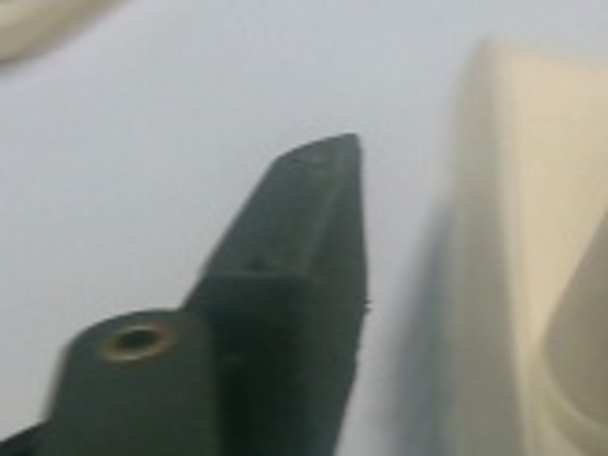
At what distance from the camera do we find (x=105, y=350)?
74 mm

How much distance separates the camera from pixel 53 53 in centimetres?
36.6

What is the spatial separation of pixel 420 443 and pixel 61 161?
18.6cm

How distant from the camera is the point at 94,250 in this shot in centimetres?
26.7

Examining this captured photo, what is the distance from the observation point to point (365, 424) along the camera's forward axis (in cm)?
18.2

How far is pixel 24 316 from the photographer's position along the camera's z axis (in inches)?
10.28

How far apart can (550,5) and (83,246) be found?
0.164 meters

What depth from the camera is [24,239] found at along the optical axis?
288mm

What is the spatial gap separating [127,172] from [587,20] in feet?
0.516

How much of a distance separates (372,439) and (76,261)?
0.126 meters

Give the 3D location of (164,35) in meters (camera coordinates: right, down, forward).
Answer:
(-0.052, -0.076, 0.335)

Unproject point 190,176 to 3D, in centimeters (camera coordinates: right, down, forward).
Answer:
(-3.4, -1.7, 26.9)

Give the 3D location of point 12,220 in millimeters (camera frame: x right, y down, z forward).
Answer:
(-94, -3, 297)

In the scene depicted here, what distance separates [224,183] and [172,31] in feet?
0.344

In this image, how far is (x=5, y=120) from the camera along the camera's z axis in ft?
1.135

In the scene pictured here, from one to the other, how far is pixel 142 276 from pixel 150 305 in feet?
0.044

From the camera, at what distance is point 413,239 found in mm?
210

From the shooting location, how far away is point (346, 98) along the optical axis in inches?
10.21
